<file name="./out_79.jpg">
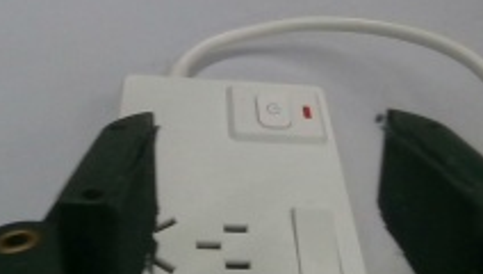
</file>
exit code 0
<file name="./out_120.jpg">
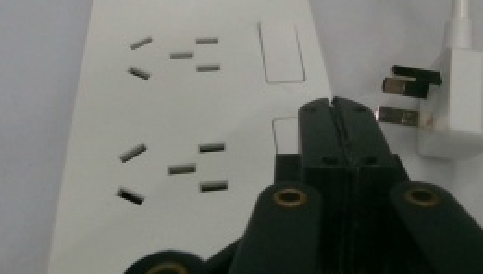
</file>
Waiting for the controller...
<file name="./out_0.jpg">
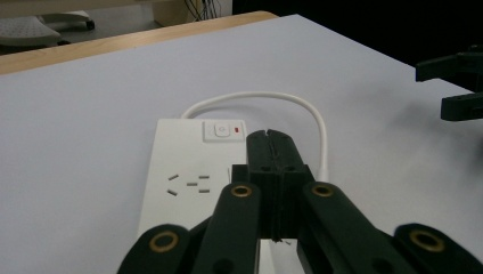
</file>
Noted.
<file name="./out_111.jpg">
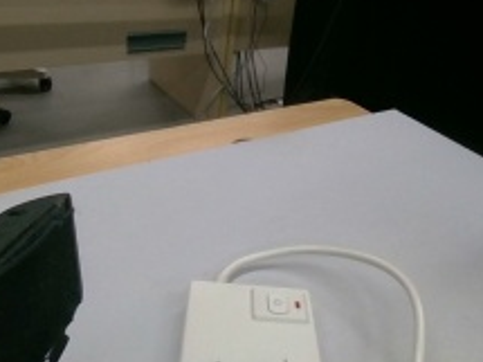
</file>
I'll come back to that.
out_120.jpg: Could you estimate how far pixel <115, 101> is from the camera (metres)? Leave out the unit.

0.135

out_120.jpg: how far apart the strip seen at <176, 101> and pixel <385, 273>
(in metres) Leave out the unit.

0.085

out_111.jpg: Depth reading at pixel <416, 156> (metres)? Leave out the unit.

0.597

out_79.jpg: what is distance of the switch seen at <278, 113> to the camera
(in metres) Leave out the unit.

0.196

